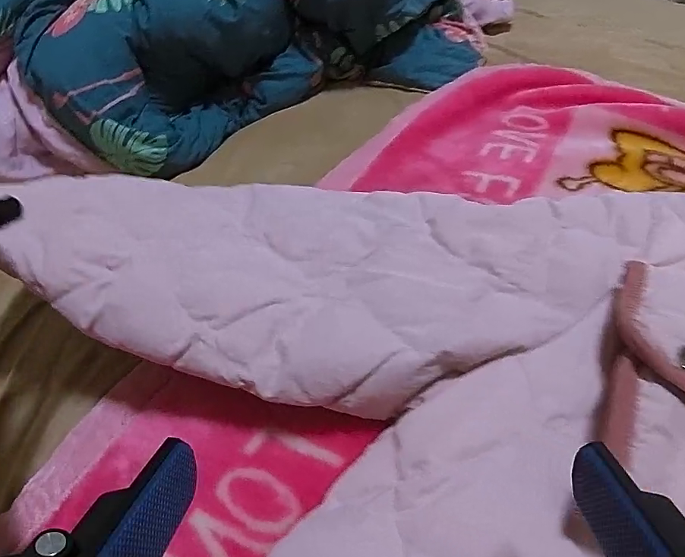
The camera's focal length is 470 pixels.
### The surface at (600, 384) and the surface at (21, 102): which one is nearer to the camera? Use a full sentence.
Comparing the surface at (600, 384) and the surface at (21, 102), the smaller distance from the camera belongs to the surface at (600, 384).

### Between the surface at (317, 117) and the surface at (212, 426), which is at greater depth? Use a full sentence.
Of the pair the surface at (317, 117) and the surface at (212, 426), the one farther out is the surface at (317, 117).

### How far back from the lens is the surface at (66, 108)? Use a full sentence.
The z-distance from the camera to the surface at (66, 108) is 18.8 inches.

### The surface at (478, 253) closer than 23 inches to the lens?
yes

### Find out if the surface at (293, 19) is farther than 36 inches from the camera
no

